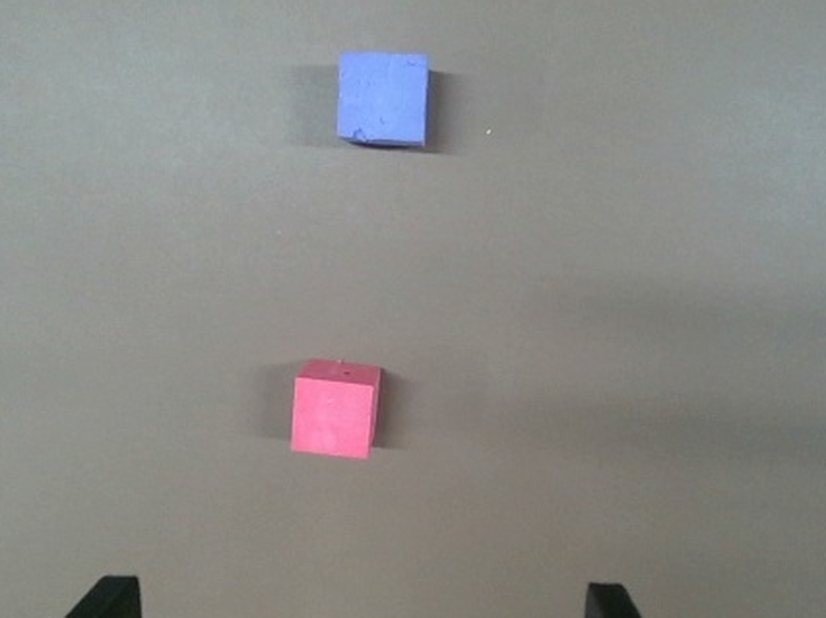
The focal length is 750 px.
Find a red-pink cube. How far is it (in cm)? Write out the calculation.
Location: (334, 392)
Endpoints: (329, 455), (340, 360)
Size in pixels = sqrt((340 - 329)^2 + (455 - 360)^2) = 96 px
Physical size ≈ 7.8 cm
Distance = focal length * physical size / size in pixels = 750 * 7.8 / 96 = 60.9 cm
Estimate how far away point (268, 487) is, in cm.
64.9
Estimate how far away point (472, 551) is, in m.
0.652
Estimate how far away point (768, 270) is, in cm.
59.4
